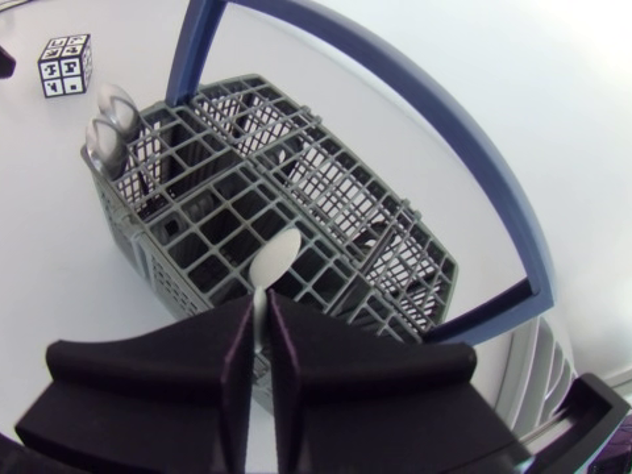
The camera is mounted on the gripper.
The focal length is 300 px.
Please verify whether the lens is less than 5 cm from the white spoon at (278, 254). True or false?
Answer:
false
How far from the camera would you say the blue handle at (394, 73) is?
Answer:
~8.5 cm
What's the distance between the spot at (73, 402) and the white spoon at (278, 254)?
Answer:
~9.3 cm
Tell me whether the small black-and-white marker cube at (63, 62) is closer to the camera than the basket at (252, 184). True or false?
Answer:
false
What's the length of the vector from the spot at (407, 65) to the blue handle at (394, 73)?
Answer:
~0.6 cm
